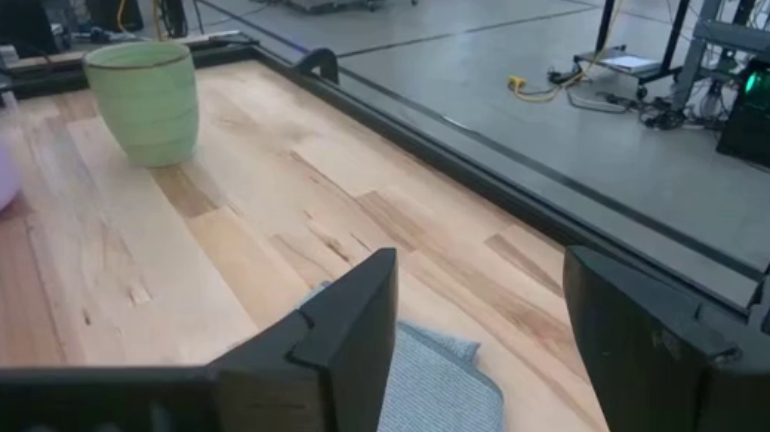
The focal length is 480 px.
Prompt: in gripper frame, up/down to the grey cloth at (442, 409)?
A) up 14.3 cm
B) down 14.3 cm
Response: B

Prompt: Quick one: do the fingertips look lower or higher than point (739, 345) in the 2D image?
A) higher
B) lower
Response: A

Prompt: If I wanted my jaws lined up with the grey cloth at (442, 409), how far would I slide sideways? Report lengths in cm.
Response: Left 0.8 cm

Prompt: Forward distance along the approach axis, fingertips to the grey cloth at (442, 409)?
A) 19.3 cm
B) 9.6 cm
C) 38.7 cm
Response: B

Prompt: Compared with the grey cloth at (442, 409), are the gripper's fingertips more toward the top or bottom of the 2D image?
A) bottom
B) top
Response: B

